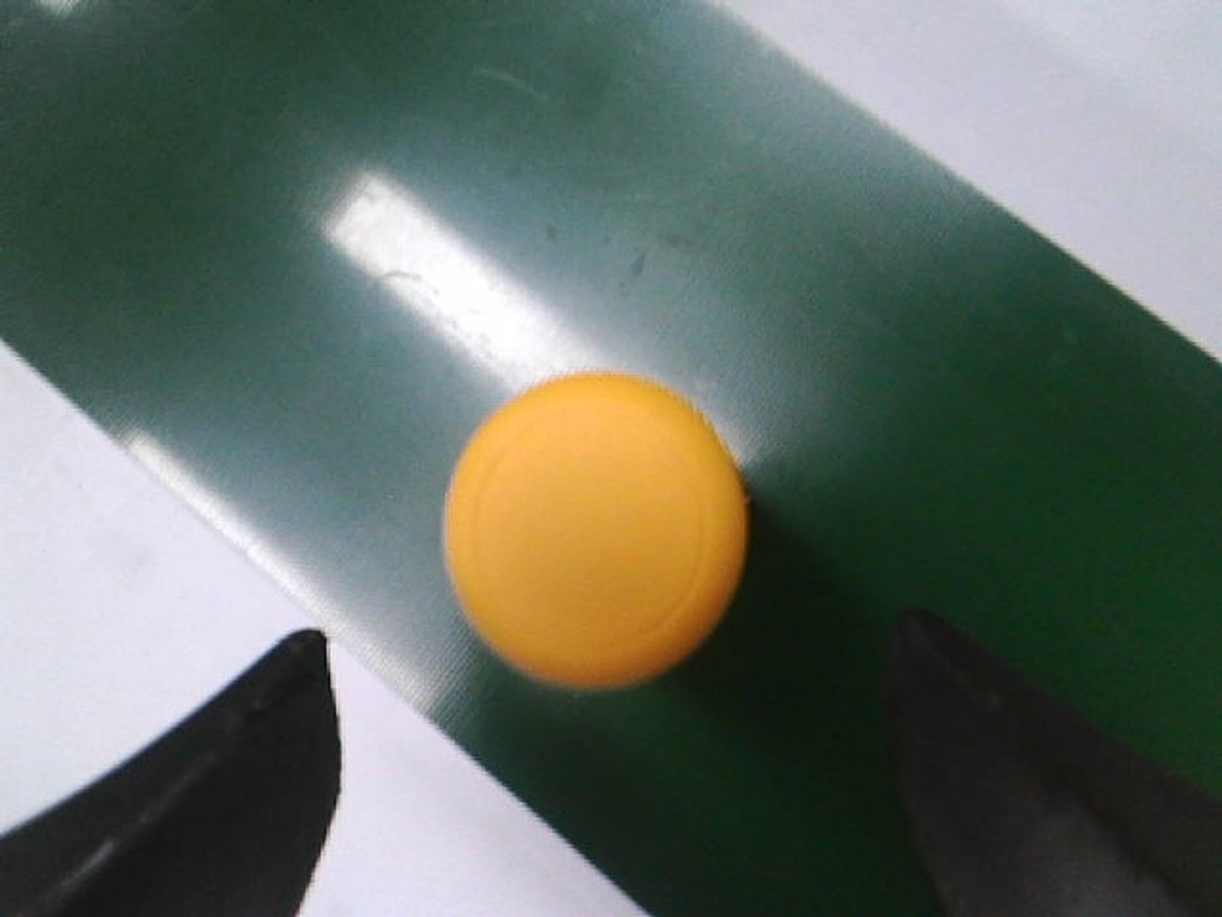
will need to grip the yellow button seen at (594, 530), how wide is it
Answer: 4 cm
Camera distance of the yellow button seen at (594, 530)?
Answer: 11 cm
